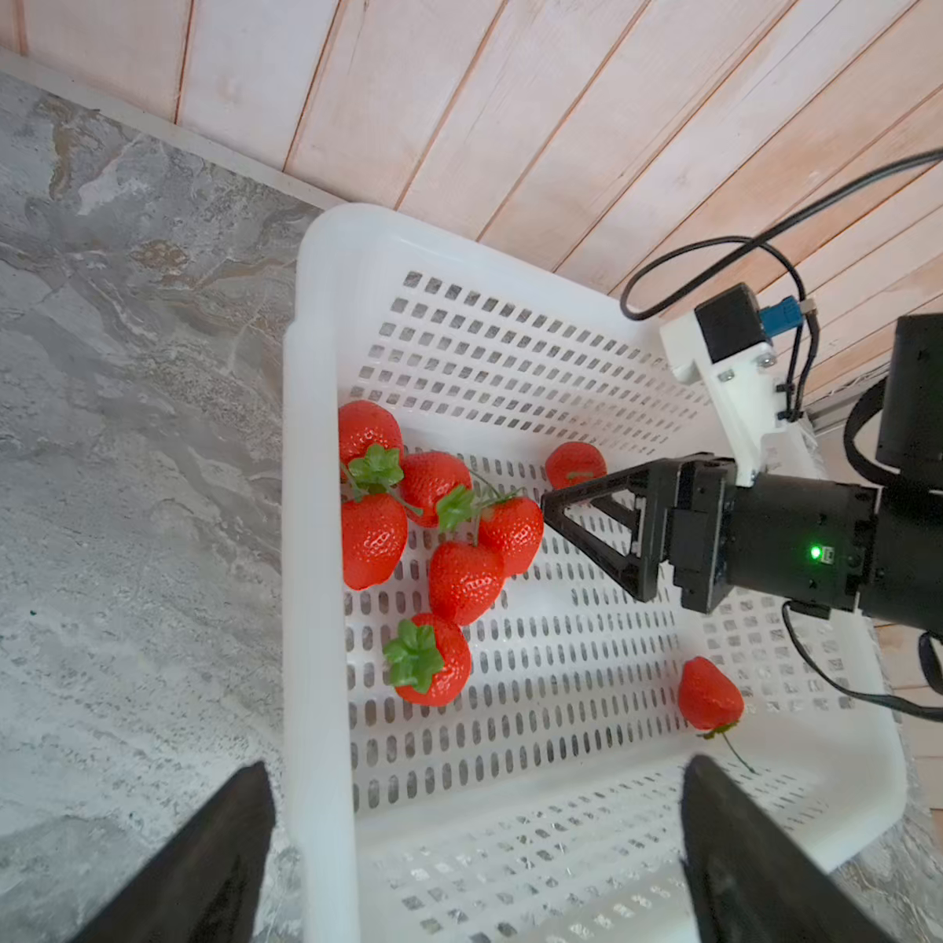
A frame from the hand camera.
fingertips to the white basket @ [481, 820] under 90mm? True or false?
false
